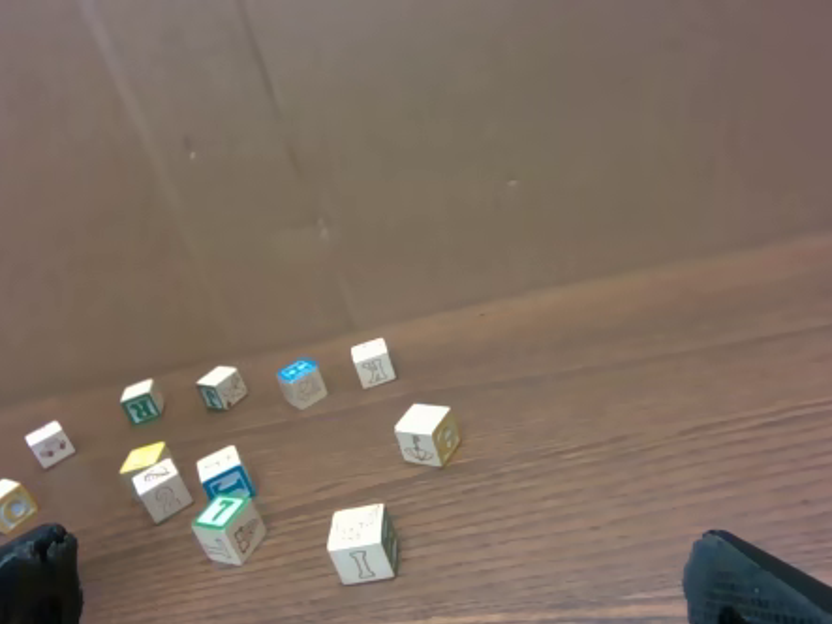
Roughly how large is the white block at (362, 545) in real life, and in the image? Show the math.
Real size: about 4.0 cm
Endpoints: (356, 507), (369, 581)
Size in pixels = sqrt((369 - 356)^2 + (581 - 507)^2) = 75 px
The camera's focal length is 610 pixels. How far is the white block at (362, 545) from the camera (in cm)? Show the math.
Distance from the camera = focal length * real size / size in pixels = 610 * 4.0 / 75 = 32.5 cm
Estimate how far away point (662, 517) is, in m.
0.321
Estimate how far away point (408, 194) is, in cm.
59.6
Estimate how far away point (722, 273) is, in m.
0.541
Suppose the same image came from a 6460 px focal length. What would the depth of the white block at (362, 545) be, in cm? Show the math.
Distance from the camera = focal length * real size / size in pixels = 6460 * 4.0 / 75 = 344.5 cm
